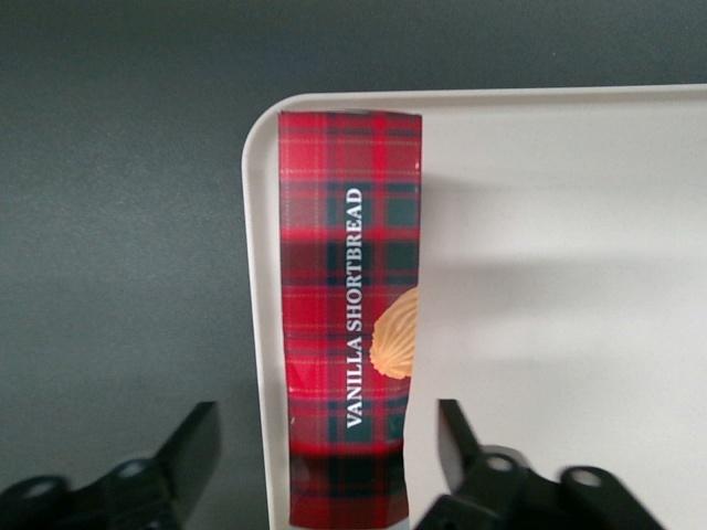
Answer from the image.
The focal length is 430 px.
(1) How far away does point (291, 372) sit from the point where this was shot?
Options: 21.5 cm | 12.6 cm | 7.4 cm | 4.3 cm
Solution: 12.6 cm
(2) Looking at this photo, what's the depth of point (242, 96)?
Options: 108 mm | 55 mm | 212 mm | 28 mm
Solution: 212 mm
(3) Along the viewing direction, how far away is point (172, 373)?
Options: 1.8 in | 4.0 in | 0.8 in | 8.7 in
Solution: 8.7 in
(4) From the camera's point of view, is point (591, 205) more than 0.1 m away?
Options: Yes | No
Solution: Yes
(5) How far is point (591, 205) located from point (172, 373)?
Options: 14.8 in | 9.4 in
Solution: 9.4 in
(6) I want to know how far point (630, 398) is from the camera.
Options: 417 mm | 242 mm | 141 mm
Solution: 242 mm
